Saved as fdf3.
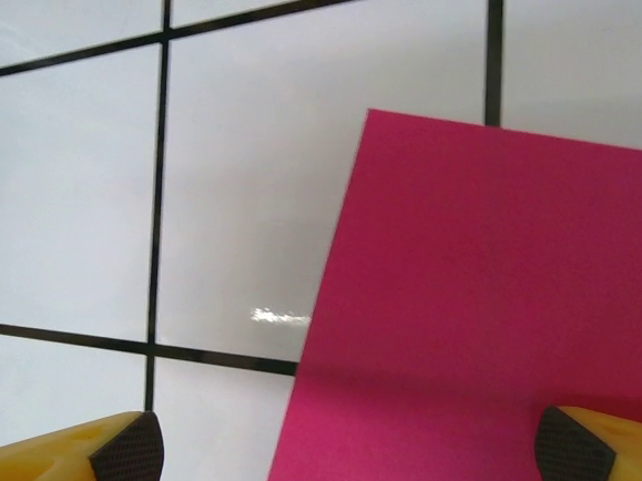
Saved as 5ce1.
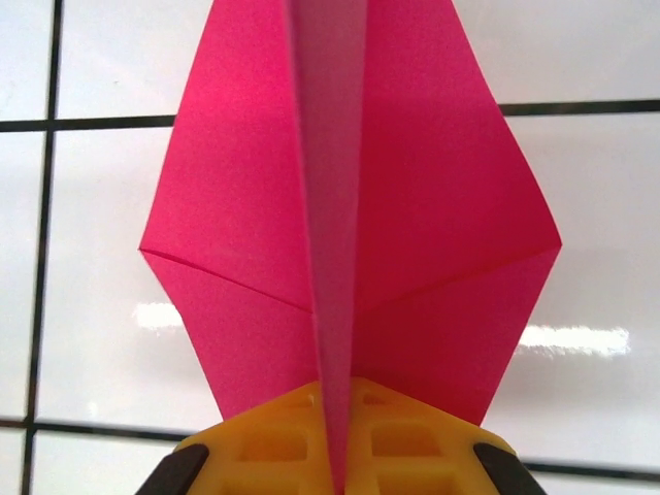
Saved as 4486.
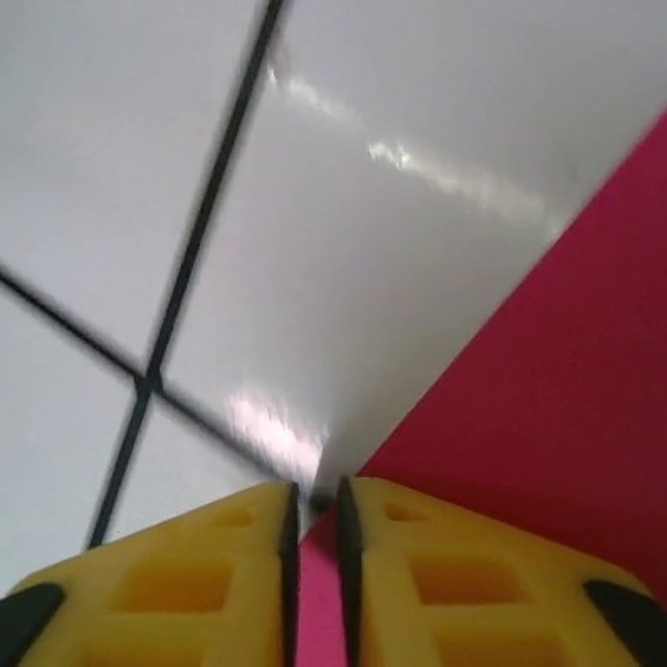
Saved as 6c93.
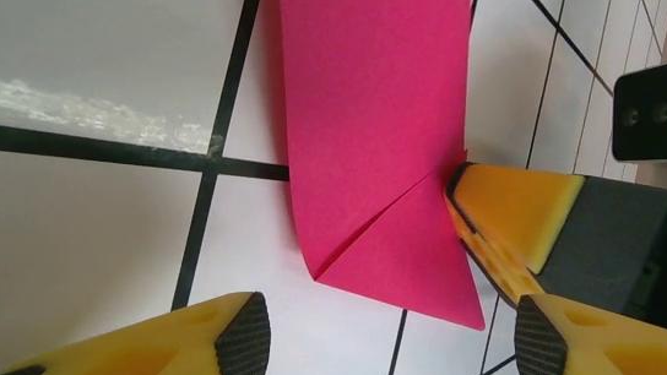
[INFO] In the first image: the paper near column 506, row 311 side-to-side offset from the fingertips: right 3.5 cm
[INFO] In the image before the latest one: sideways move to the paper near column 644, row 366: right 3.6 cm
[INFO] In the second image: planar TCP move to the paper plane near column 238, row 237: left 2.3 cm, up 3.4 cm
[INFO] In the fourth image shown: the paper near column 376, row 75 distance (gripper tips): 7.1 cm
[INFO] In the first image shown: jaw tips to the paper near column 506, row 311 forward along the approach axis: 1.6 cm
